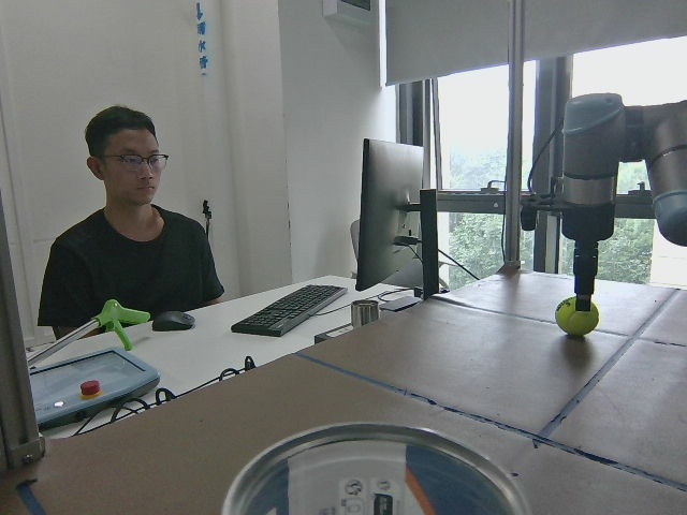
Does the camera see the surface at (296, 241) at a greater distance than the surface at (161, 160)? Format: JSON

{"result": true}

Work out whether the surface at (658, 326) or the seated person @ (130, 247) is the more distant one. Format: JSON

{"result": "seated person @ (130, 247)"}

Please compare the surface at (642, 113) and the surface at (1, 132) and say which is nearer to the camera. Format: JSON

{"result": "surface at (642, 113)"}

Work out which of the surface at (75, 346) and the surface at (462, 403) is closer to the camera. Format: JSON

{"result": "surface at (462, 403)"}

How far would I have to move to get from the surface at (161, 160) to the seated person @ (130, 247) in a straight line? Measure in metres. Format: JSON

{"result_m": 0.27}

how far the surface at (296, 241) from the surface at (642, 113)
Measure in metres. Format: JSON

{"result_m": 1.97}

